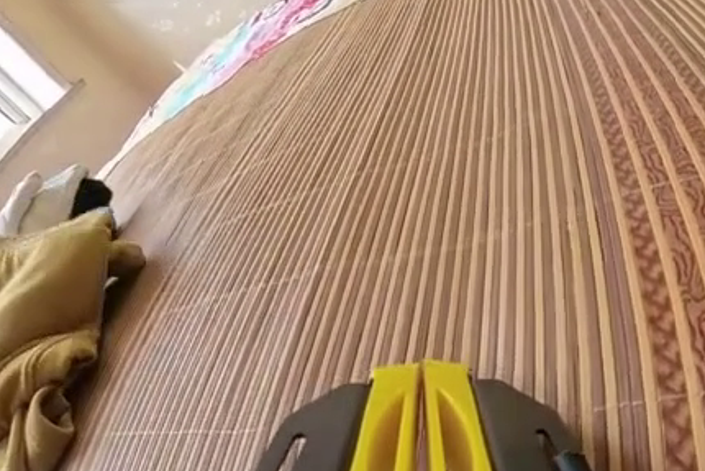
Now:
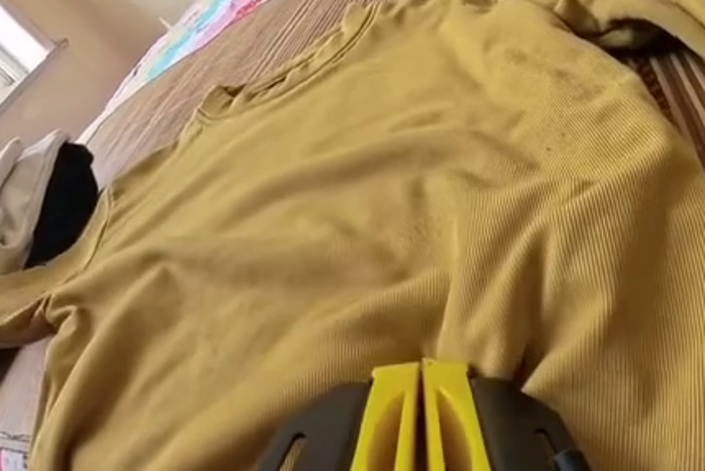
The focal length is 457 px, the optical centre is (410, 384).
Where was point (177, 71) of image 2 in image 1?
[195, 110]
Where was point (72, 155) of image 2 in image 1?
[92, 190]
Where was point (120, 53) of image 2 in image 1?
[136, 94]
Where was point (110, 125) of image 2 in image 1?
[128, 162]
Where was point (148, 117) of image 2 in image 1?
[166, 154]
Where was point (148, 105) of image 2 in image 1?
[166, 143]
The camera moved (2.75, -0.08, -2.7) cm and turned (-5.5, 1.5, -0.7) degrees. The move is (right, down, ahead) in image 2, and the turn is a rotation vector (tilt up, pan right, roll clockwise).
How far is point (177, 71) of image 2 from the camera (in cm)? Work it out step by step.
Same point in image 1: (195, 110)
Lens distortion: too large to triangulate
Depth by eye ≈ 85.9 cm
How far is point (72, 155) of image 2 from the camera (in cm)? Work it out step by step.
Same point in image 1: (92, 190)
Lens distortion: too large to triangulate
Depth by eye ≈ 62.0 cm
